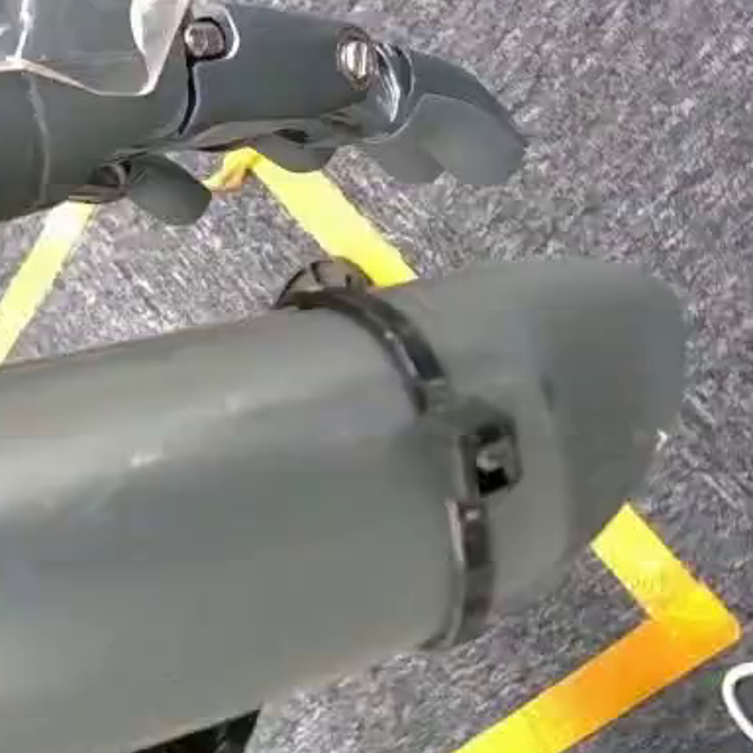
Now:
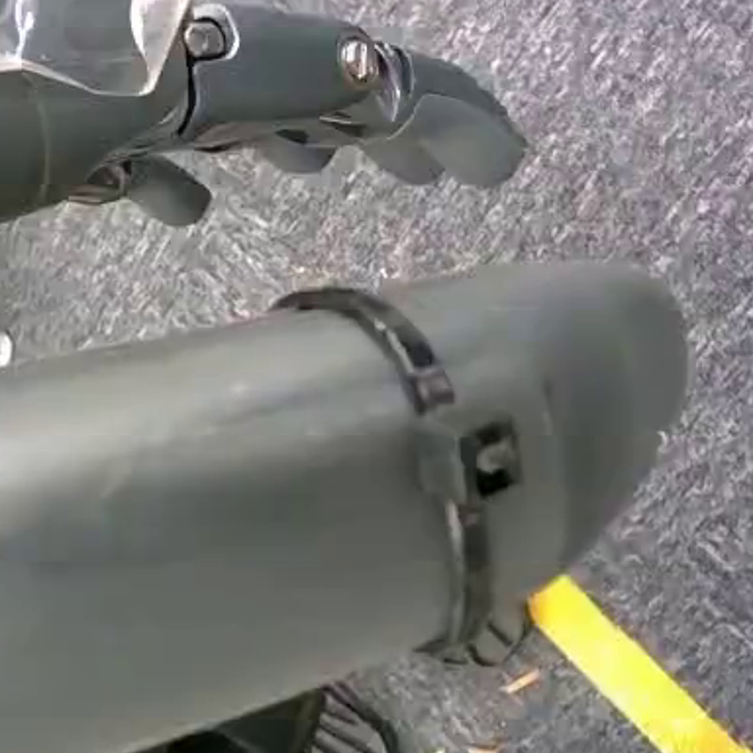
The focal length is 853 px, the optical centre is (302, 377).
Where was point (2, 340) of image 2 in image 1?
out of view
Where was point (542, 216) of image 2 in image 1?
[564, 44]
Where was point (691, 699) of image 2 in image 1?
[658, 539]
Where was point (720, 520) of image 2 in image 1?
[710, 374]
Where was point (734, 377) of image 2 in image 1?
[744, 231]
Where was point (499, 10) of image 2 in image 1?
out of view
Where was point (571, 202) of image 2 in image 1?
[597, 31]
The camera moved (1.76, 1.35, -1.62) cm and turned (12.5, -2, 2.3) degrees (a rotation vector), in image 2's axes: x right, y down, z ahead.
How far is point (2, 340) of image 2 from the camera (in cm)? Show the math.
Match in image 1: out of view, so can't triangulate
Depth by eye: about 103.7 cm
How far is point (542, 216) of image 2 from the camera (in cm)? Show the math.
Match in image 1: (564, 44)
Lens distortion: small
With the camera's turn undone = (564, 44) rotated by (-12.5, 2, -2.3) degrees = (571, 232)
Parallax in x = 571 - 542 = 29 px
Pixels from centre = 571 - 302 = 269 px
Depth = (focal length * move right - pixels from centre * move ahead) / parallax = (853 * 1.76 - 269 * (-1.62)) / 29 = (1501.28 - (-435.78)) / 29 = 1937.06 / 29 = 66.8 cm
